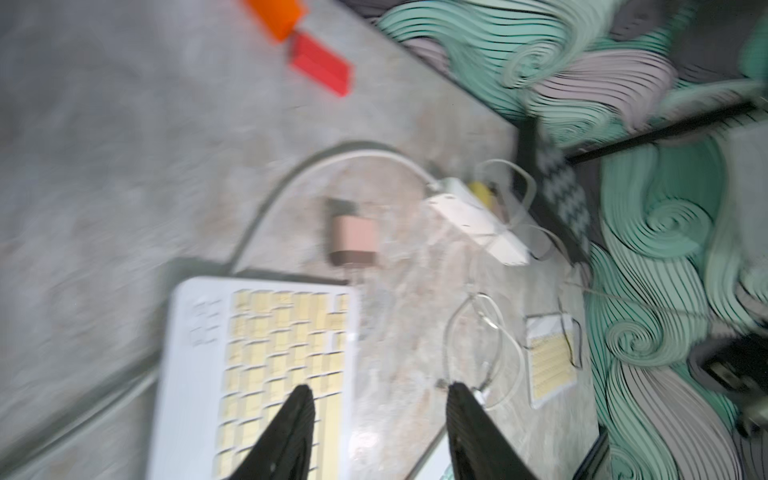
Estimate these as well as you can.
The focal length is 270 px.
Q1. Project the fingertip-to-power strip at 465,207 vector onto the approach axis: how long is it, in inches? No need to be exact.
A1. roughly 11 inches

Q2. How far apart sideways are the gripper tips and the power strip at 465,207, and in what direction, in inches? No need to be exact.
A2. right by 4 inches

